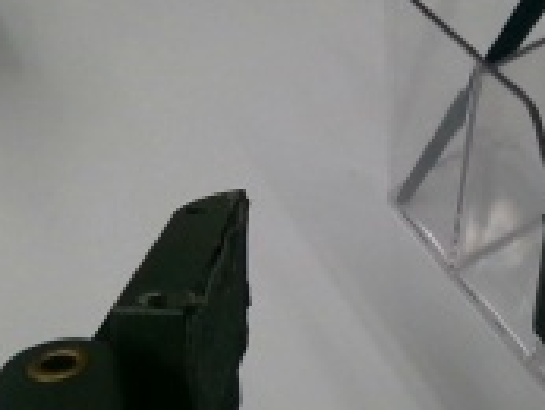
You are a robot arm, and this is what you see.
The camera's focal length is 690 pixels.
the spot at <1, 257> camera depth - 27.2 cm
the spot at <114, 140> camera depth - 30.0 cm
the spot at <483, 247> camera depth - 20.3 cm
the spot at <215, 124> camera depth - 29.7 cm
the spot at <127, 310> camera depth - 7.2 cm
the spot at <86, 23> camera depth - 35.1 cm
